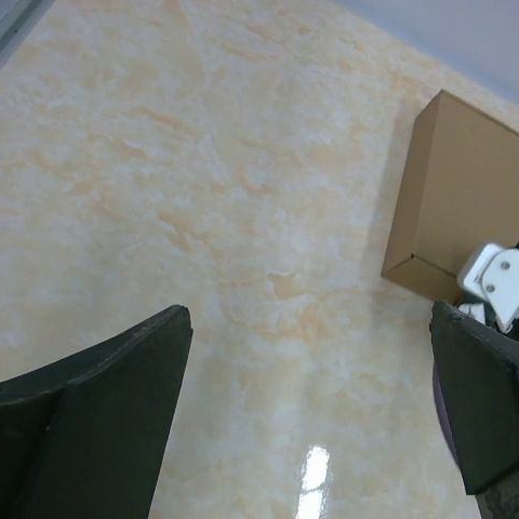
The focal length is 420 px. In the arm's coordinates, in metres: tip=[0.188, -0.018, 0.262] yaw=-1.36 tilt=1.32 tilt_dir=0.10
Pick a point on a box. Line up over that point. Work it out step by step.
Box: at (475, 189)
Going straight down, the gripper lands at: (196, 394)
Error right in the image ≈ 0.287 m
Error up in the image ≈ 0.236 m
Image right, in the arm's axes = (cos(yaw), sin(yaw)) = (cos(-1.36), sin(-1.36)) = (0.209, -0.978)
Image up, in the arm's axes = (-sin(yaw), cos(yaw)) = (0.978, 0.209)
Move = error right * image right + error up * image up = 0.287 * (0.209, -0.978) + 0.236 * (0.978, 0.209) = (0.291, -0.231) m
Goal = tip + move = (0.188, -0.018) + (0.291, -0.231) = (0.479, -0.249) m
Distance to move = sqrt(0.291^2 + (-0.231)^2) = 0.372 m
Lined up before moving (within 0.02 m)? 0.372 >= 0.02, so no
